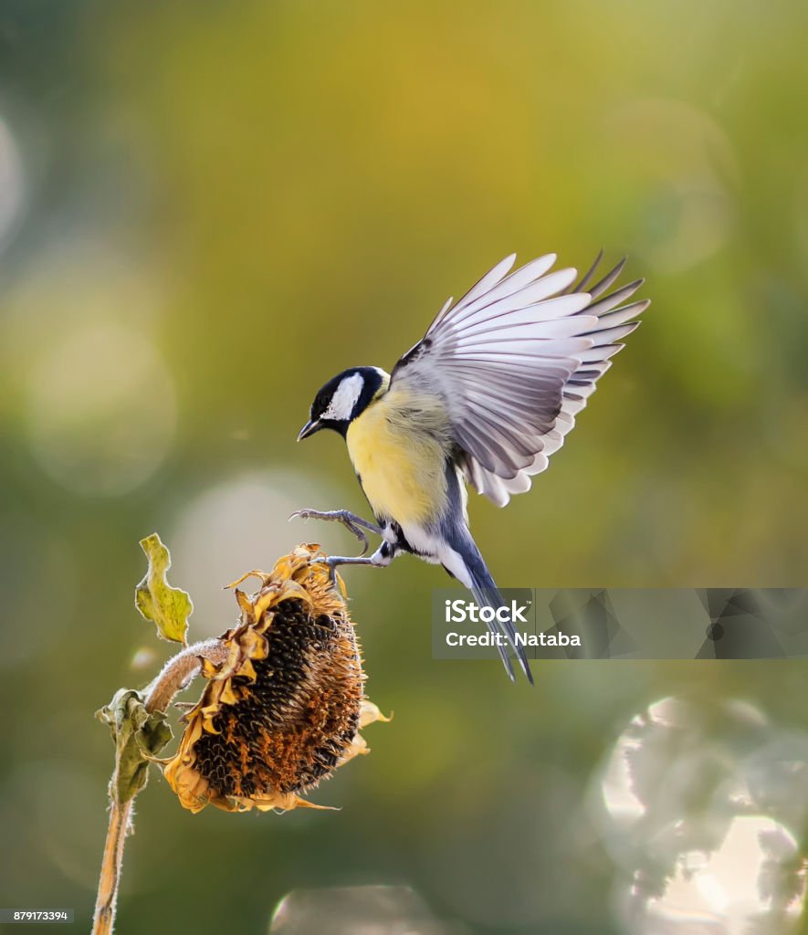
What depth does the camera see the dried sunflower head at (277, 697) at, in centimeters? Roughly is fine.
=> Around 35 centimeters
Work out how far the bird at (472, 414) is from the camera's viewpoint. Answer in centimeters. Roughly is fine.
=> Around 42 centimeters
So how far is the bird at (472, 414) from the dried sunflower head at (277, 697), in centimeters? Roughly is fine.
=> Around 10 centimeters
